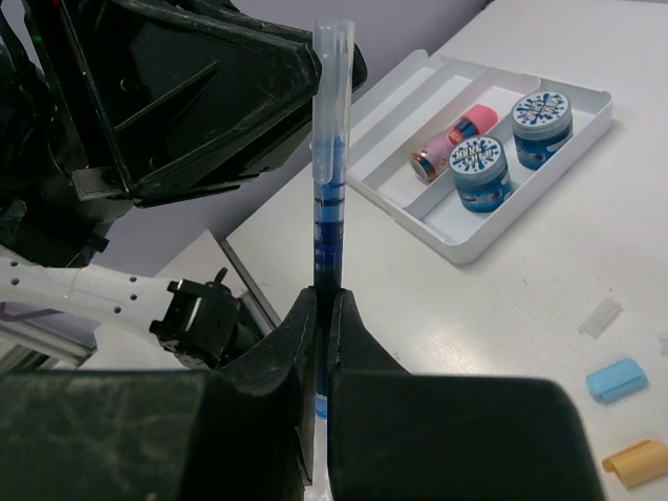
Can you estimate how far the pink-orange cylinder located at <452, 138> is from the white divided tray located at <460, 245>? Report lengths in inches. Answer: My estimate is 6.7 inches.
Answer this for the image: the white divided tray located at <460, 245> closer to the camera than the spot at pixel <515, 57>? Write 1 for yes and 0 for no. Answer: 1
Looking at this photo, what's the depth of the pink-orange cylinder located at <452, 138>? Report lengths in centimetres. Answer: That's 54.2 centimetres.
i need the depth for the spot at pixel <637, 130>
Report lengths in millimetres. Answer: Around 471 millimetres.
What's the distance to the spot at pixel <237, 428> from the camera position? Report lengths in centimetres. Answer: 4.3 centimetres, roughly.
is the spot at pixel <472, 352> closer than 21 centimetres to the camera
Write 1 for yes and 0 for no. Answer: 0
